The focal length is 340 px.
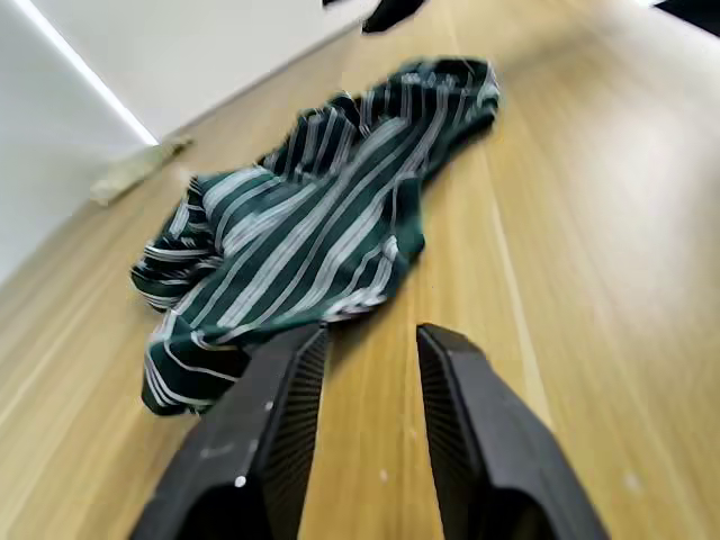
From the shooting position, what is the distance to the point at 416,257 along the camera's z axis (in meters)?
0.195

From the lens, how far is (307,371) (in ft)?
0.250

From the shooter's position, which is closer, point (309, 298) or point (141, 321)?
point (309, 298)

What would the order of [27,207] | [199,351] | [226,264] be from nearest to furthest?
[199,351]
[226,264]
[27,207]

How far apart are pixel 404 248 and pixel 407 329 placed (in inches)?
1.97

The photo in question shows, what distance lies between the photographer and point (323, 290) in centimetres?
19.5

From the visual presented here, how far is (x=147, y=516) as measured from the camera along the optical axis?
47 millimetres

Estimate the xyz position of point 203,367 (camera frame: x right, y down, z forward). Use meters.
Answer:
(-0.076, 0.035, 0.158)

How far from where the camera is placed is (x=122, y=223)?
1.779 ft

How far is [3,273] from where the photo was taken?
618mm

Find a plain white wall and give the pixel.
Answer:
(170,57)

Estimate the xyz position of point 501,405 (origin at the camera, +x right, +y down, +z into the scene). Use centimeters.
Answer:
(2.4, 2.0, 6.1)

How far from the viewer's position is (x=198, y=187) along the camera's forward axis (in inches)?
11.57

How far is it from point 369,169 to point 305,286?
0.115 m

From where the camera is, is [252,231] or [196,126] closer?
[252,231]

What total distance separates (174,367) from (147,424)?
7.7cm

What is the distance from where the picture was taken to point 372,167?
0.860 feet

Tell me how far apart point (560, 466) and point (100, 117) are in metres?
1.097
